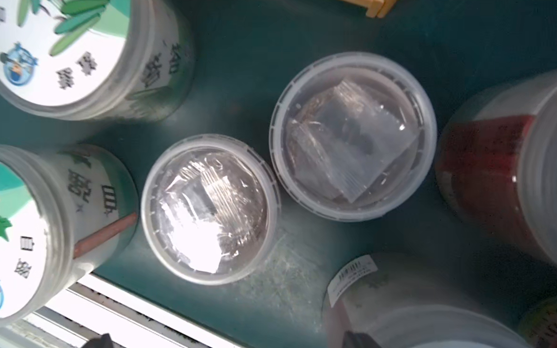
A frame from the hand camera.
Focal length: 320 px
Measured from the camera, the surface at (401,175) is 15.0cm away.
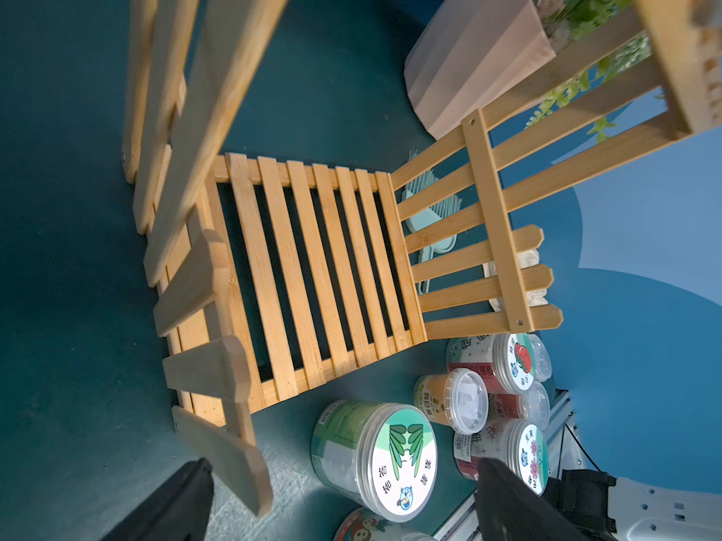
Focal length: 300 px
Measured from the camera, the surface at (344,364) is 29.5cm away.
